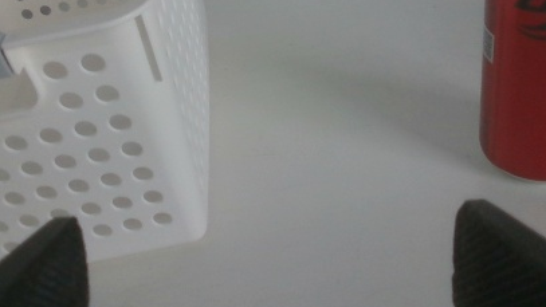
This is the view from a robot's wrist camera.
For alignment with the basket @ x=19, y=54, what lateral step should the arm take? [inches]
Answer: Left: 3.7 in
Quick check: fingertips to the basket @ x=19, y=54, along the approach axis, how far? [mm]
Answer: Around 121 mm
